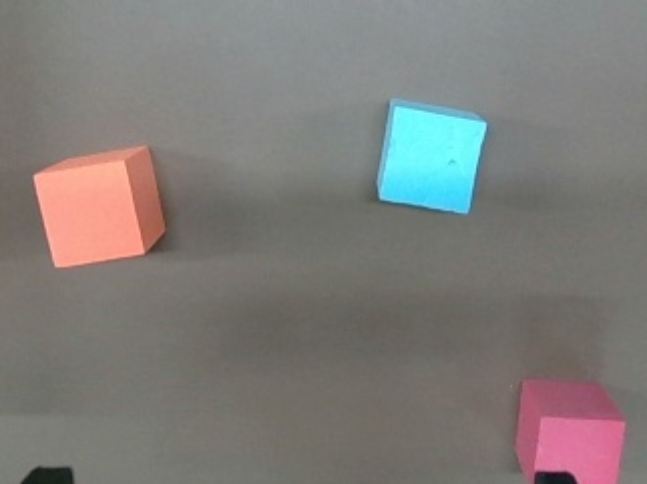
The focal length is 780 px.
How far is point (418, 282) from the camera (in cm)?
56.4
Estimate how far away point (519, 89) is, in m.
0.534
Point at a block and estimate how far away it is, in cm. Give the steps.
Location: (101, 205)
Edges: (43, 218), (159, 197)
Size in pixels = √((159 - 43)² + (218 - 197)²) = 118 px
Actual size ≈ 7.7 cm
Distance = focal length × actual size / size in pixels = 780 × 7.7 / 118 = 50.9 cm
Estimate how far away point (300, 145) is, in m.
0.542
